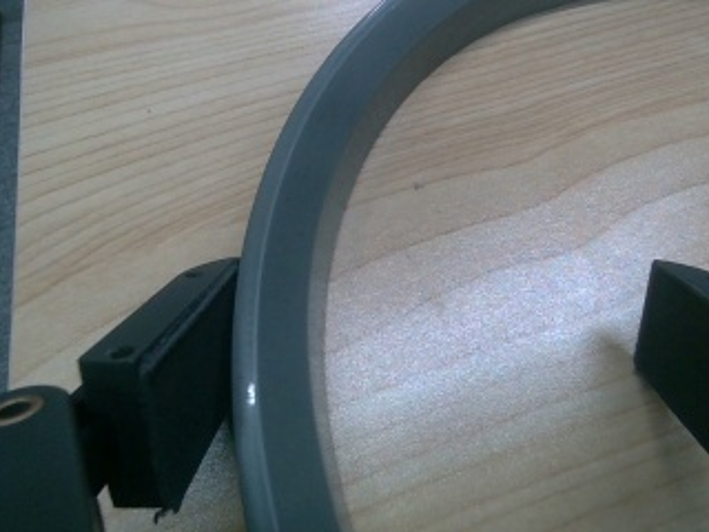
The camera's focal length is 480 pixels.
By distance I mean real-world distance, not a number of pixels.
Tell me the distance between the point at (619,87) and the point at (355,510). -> 13.1 centimetres.
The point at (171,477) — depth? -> 6.9 centimetres.
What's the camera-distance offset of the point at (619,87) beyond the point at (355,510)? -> 4.2 centimetres.
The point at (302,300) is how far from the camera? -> 8.7 centimetres.
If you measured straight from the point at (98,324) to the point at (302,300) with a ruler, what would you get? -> 5.4 centimetres.
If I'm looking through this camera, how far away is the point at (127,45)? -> 15.3 centimetres.
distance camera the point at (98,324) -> 11.2 centimetres.
